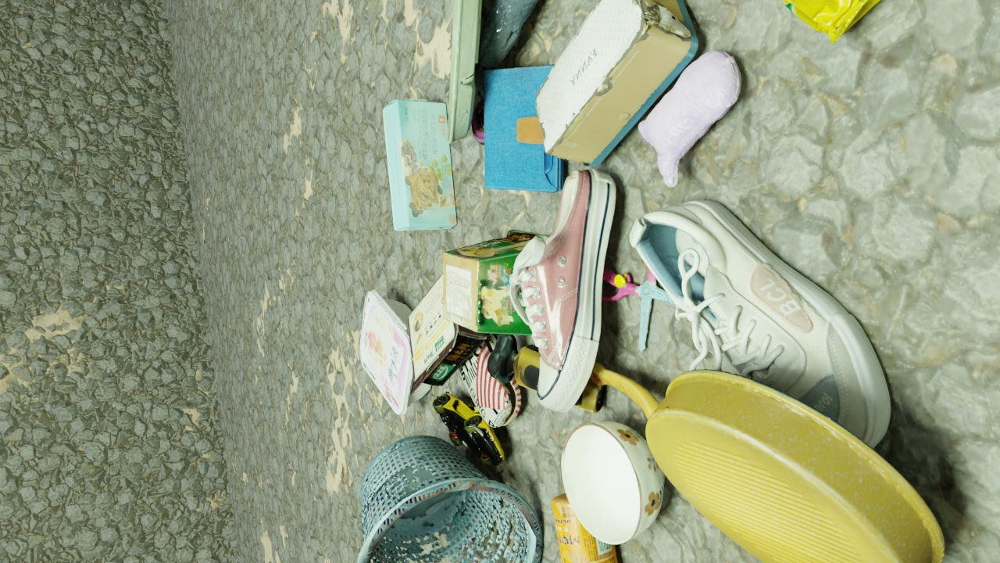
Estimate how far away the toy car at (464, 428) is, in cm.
93.7
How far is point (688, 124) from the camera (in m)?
0.577
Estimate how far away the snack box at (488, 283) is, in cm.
81.0
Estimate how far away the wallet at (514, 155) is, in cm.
77.8
